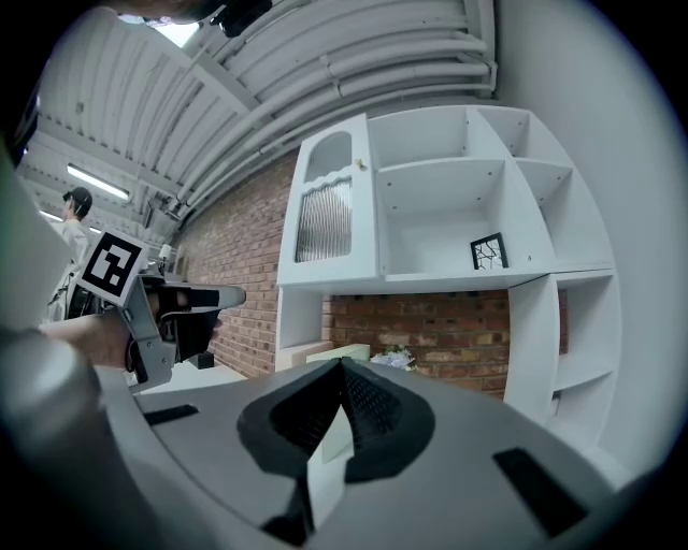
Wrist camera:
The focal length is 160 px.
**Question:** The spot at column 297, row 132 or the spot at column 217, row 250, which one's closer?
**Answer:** spot at column 297, row 132

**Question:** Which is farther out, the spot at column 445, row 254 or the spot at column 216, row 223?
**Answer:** spot at column 216, row 223

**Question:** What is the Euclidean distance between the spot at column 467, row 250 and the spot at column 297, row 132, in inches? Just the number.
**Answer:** 55.5

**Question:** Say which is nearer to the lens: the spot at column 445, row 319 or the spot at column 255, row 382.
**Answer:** spot at column 255, row 382

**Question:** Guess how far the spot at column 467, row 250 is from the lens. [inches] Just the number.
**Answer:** 19.2

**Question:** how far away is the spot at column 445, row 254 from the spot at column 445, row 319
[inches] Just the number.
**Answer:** 9.3

